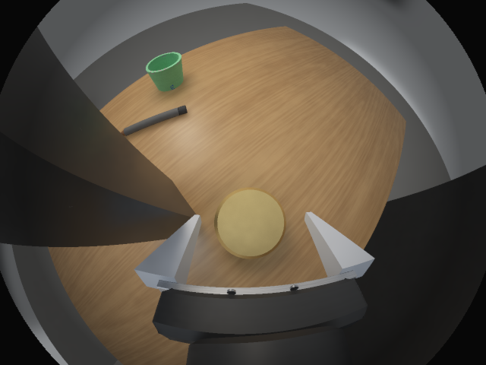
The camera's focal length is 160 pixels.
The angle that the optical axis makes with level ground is 74°.
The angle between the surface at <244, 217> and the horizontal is 0°.
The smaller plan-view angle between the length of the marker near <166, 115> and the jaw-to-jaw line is 18°.
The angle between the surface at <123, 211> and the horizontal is 90°.
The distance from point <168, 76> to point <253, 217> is 285 millimeters.
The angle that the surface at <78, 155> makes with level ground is 90°.
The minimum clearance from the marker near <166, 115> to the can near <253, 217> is 164 millimeters.
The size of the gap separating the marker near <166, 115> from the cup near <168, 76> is 68 millimeters.
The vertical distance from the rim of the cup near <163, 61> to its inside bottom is 56 millimeters.
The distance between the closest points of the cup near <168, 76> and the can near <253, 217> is 246 millimeters.
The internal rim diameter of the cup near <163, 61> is 64 millimeters.
